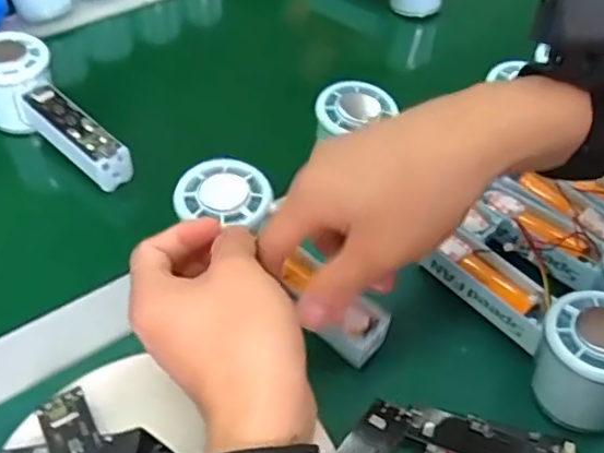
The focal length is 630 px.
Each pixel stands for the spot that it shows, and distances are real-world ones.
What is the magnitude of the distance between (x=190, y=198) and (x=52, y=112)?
0.159 meters

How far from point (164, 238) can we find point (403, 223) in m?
0.130

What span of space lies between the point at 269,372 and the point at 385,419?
96 mm

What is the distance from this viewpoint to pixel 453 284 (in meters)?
0.395

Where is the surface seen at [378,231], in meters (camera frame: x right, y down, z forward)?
(0.036, 0.002, 0.294)

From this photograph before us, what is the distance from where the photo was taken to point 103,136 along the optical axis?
463 mm

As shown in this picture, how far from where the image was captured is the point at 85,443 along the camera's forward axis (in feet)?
1.055

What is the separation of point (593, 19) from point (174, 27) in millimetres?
542

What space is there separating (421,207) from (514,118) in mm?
58

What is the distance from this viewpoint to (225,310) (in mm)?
277

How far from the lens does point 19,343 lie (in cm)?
39.5

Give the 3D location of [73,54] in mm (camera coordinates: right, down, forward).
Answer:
(-237, -181, 675)

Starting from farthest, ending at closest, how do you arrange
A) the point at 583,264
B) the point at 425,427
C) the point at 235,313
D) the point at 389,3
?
the point at 389,3 > the point at 583,264 > the point at 425,427 > the point at 235,313

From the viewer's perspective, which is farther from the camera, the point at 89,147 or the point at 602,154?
the point at 89,147

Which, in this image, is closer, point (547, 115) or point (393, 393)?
point (547, 115)

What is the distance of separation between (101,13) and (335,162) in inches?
17.01

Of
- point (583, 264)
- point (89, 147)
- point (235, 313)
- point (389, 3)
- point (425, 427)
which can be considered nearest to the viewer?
point (235, 313)

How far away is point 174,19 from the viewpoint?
69.9cm

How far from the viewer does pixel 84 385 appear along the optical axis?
0.344 m

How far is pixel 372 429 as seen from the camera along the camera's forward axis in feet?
1.080

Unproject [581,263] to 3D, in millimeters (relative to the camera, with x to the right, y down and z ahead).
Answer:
(172, 23, 378)

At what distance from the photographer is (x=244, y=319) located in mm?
276

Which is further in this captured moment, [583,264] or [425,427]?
[583,264]
